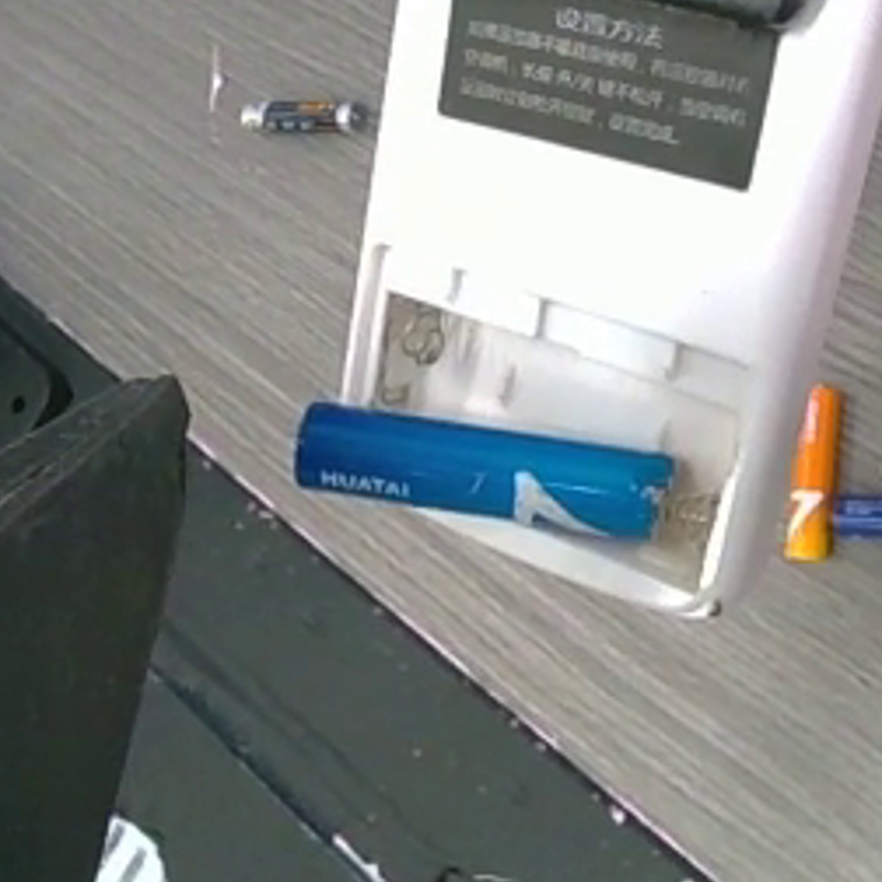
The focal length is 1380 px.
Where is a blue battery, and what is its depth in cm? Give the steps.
Position in the image: (572, 488)
Endpoints: (300, 444), (663, 501)
Size in pixels = √((663 - 300)² + (501 - 444)²) = 367 px
True size ≈ 4.1 cm
Distance from the camera = focal length · true size / size in pixels = 1380 · 4.1 / 367 = 15.4 cm
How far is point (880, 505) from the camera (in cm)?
32.7
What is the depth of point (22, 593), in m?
0.106
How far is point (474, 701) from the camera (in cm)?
36.8
